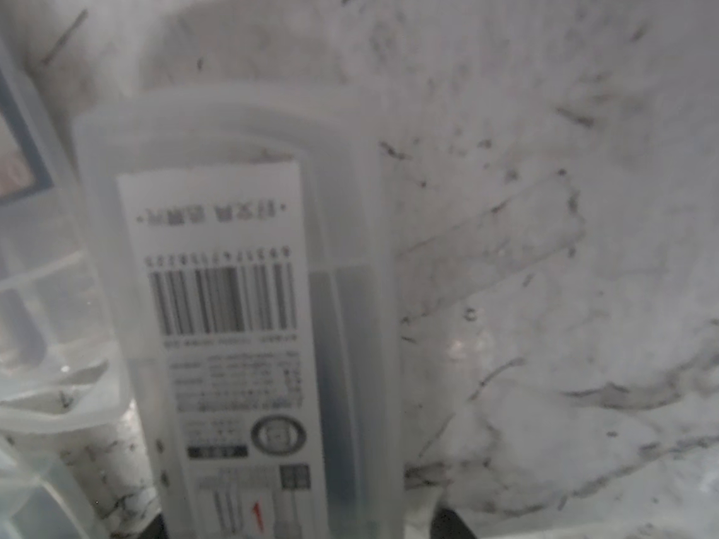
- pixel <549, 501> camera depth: 10 centimetres
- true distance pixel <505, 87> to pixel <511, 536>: 9 centimetres
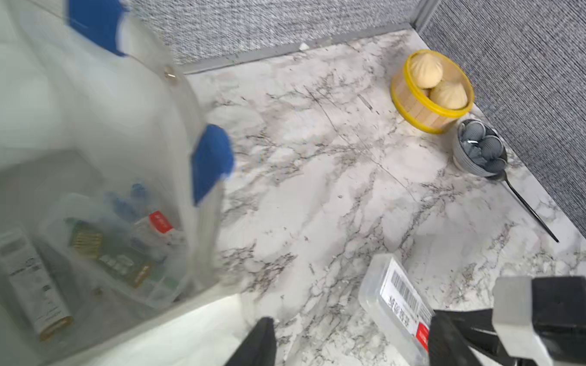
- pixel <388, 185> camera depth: 48 centimetres
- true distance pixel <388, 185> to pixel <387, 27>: 43 centimetres
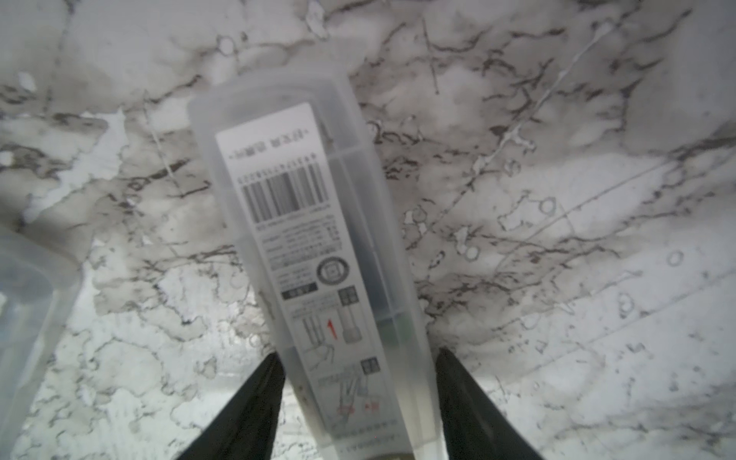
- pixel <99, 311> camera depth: 9 centimetres
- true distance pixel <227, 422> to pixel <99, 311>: 6 centimetres
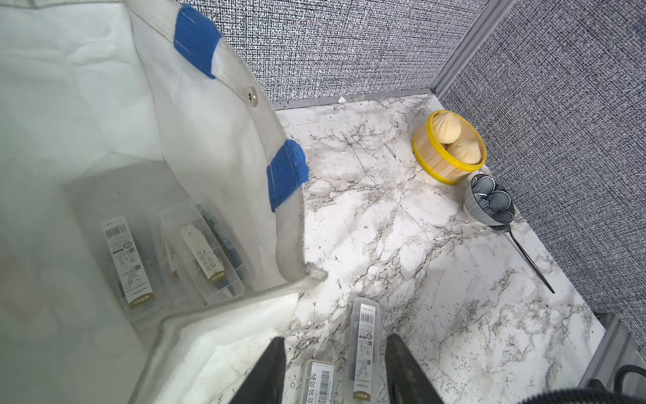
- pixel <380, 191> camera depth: 48 centimetres
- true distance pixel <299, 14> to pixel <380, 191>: 33 centimetres
